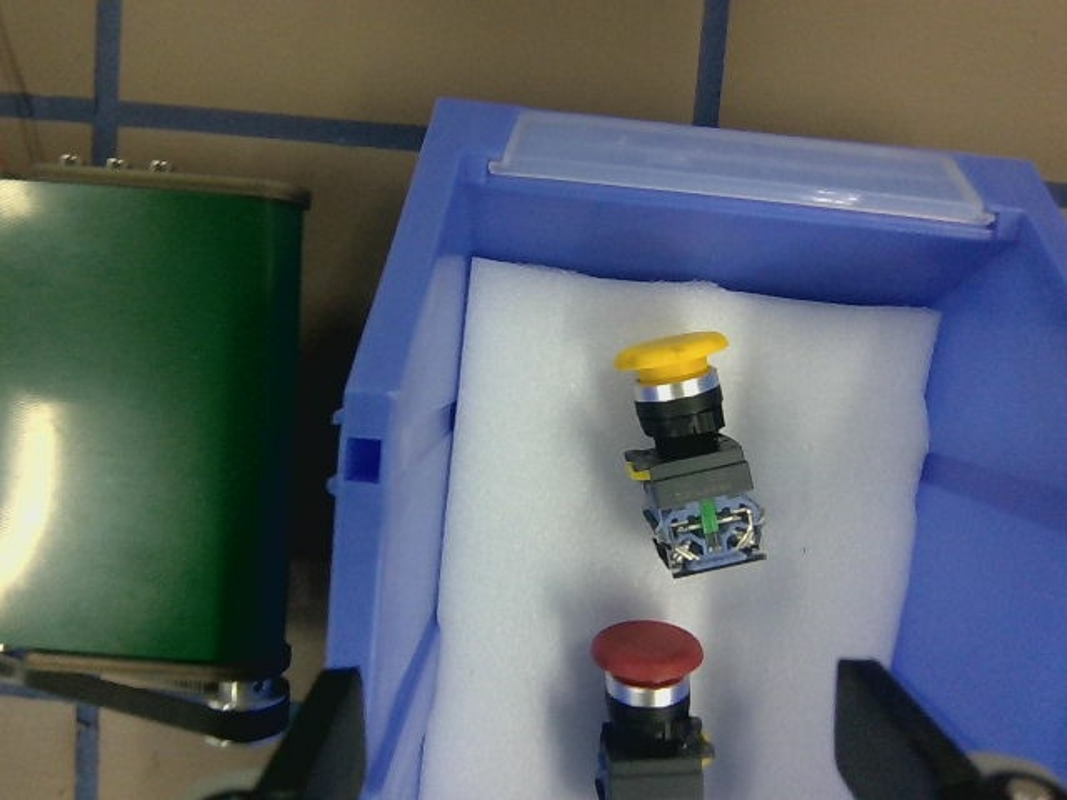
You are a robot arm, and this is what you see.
How long is the red button at <651, 654>, as best you can tell? Use cm. Number only. 3.7
